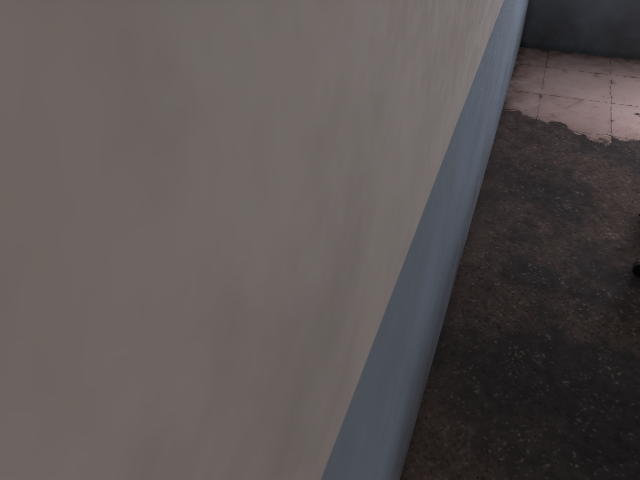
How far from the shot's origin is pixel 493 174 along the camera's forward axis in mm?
2979

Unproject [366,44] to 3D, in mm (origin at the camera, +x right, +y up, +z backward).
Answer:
(36, 153, -459)

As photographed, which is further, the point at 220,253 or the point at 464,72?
the point at 464,72

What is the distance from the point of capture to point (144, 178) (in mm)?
217

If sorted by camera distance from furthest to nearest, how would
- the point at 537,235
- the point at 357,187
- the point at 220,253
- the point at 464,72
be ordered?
1. the point at 537,235
2. the point at 464,72
3. the point at 357,187
4. the point at 220,253

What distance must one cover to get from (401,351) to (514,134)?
247.1cm

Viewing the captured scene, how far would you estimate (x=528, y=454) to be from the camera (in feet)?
5.99

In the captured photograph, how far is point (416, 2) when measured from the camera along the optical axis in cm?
60.1

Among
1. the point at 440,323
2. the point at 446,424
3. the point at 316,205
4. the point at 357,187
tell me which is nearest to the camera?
the point at 316,205

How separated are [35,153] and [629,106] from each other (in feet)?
12.73

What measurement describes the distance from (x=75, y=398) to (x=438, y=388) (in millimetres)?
1936

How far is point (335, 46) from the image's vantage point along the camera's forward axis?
390 mm

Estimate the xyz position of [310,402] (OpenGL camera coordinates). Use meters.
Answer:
(-0.009, -0.146, -0.527)

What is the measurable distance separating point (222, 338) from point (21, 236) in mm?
160

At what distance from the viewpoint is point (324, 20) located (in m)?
0.36

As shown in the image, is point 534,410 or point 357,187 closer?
point 357,187

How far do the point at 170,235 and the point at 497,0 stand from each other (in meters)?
1.54

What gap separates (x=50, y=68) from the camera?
164 mm

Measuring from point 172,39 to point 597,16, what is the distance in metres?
4.33

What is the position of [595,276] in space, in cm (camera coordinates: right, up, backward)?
(113.3, -15.0, -240.6)

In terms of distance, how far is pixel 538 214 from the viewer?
272.3 centimetres

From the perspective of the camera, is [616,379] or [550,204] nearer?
[616,379]

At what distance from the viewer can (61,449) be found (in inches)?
8.02
